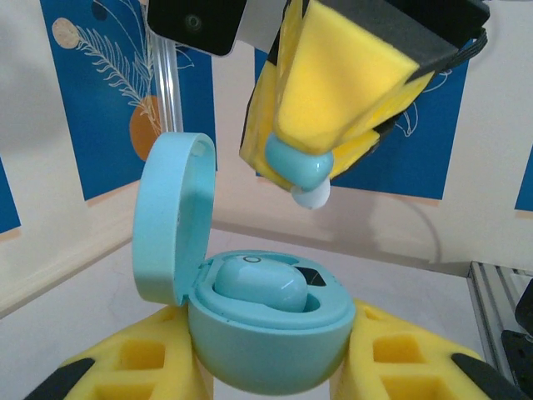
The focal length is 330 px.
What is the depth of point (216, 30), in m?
0.151
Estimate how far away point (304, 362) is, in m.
0.063
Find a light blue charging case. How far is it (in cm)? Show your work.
Position in the image: (261, 349)
Endpoints: (141, 178), (322, 381)
Apparent size = √((322 − 141)² + (381 − 178)²) = 272 px
Physical size ≈ 5.4 cm
Distance from the camera = focal length × physical size ÷ apparent size = 330 × 5.4 ÷ 272 = 6.6 cm
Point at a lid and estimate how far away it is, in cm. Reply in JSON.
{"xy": [172, 218], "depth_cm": 5.9}
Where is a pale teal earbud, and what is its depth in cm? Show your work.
Position in the image: (272, 283)
Endpoints: (218, 270), (307, 293)
Apparent size = √((307 − 218)² + (293 − 270)²) = 92 px
Physical size ≈ 2.0 cm
Distance from the camera = focal length × physical size ÷ apparent size = 330 × 2.0 ÷ 92 = 7.2 cm
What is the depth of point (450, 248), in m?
0.683
